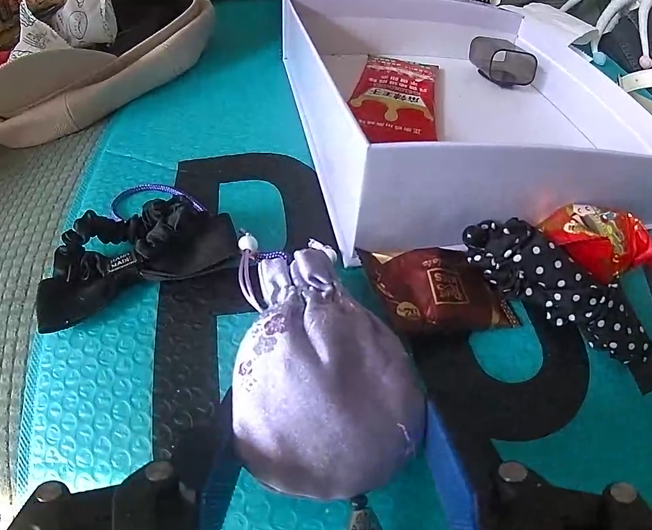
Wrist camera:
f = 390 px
> Depth estimate for the lilac drawstring pouch seen at x=320, y=394, please. In meters, please.
About 0.092 metres.
> For this image, determine the depth of the red wrapper seen at x=598, y=241. In meters, please.
About 0.137 metres.
> How long would a straight line from the red wrapper seen at x=598, y=241 to the red packet seen at x=396, y=96 be? In meters, please.
About 0.155 metres.
> What's the depth to the black scrunchie seen at x=138, y=260? In meters, please.
About 0.144 metres.
> Distance of the white box seen at x=470, y=164 from the lens? In meters, please.
About 0.133 metres.
> Answer this for the image: the small grey case seen at x=502, y=61 closer to the camera than point x=417, y=410? True or false?
False.
